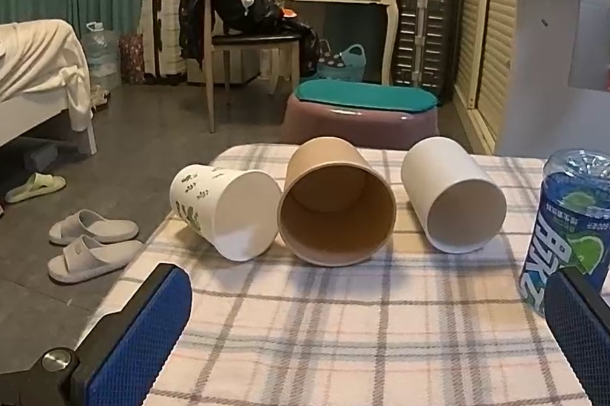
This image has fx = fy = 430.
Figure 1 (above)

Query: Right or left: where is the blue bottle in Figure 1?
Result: right
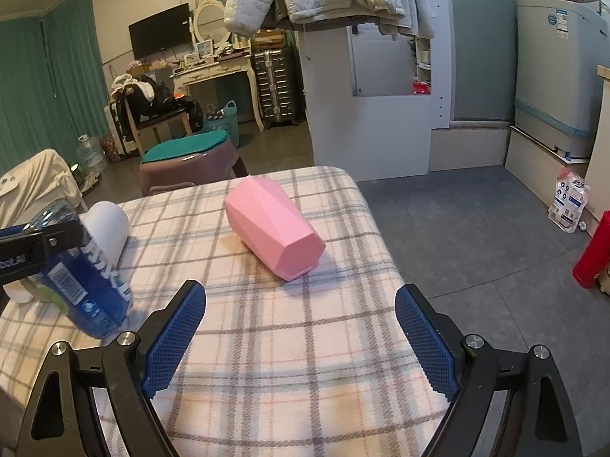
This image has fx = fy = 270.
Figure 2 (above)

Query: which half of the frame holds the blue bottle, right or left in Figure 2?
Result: left
